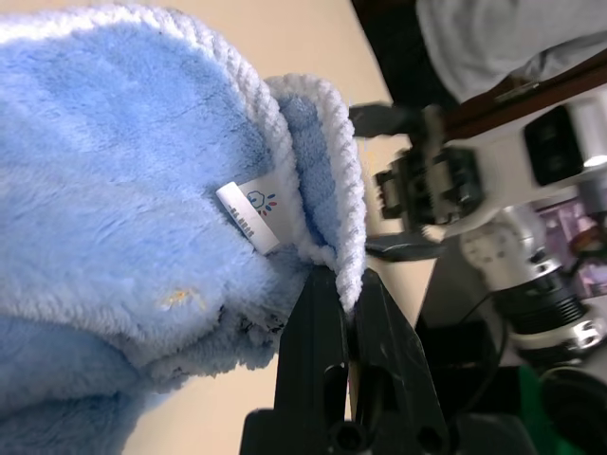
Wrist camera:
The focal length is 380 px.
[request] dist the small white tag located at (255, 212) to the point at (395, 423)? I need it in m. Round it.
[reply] About 0.08 meters apart.
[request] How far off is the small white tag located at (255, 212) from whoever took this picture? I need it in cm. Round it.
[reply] Roughly 13 centimeters.
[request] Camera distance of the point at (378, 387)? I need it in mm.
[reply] 75 millimeters.
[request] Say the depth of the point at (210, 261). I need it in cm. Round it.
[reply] Approximately 12 centimeters.
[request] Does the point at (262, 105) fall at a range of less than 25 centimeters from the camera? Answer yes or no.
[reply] yes
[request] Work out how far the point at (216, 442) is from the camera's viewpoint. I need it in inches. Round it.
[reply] About 7 inches.
